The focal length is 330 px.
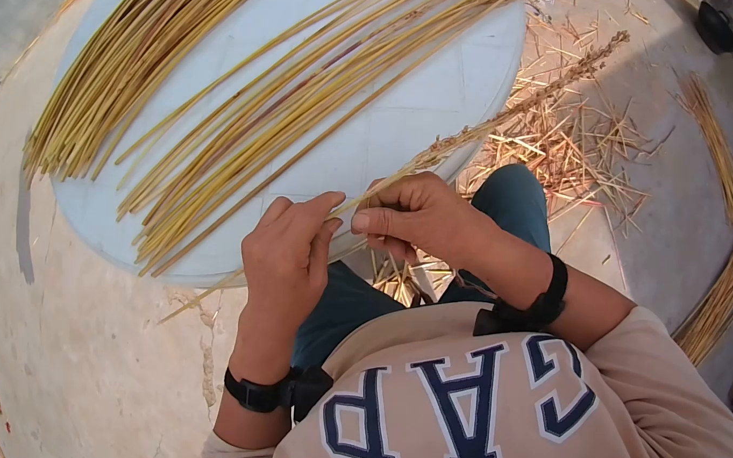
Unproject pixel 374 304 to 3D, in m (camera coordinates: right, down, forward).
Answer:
(0.013, 0.120, 0.518)

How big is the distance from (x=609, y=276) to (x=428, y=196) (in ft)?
3.487

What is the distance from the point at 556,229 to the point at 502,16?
2.702ft

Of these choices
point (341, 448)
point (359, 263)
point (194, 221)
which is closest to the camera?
point (341, 448)

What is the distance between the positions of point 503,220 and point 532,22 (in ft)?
3.865

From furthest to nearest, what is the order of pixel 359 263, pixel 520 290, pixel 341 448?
pixel 359 263, pixel 520 290, pixel 341 448

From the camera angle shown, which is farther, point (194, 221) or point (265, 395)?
point (194, 221)

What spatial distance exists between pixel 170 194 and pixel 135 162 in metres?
0.087

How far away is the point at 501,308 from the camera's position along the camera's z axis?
30.4 cm

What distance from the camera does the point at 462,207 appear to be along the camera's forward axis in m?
0.242

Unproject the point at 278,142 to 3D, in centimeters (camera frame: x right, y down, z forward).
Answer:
(-9.1, -8.8, 32.5)

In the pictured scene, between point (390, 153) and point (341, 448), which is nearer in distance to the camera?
point (341, 448)

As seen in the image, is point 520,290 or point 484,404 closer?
point 484,404

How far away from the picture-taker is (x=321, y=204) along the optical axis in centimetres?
25.4

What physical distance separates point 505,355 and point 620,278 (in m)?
1.044

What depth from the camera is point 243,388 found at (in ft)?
0.892

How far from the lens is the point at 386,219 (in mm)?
256

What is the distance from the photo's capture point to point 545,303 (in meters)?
0.259

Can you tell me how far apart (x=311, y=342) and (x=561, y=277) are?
352 mm

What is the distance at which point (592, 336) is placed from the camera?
0.841 ft

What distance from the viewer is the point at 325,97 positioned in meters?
0.324

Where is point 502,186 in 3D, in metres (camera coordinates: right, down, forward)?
(0.242, -0.072, 0.550)

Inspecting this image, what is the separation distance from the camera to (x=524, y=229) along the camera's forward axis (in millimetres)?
497
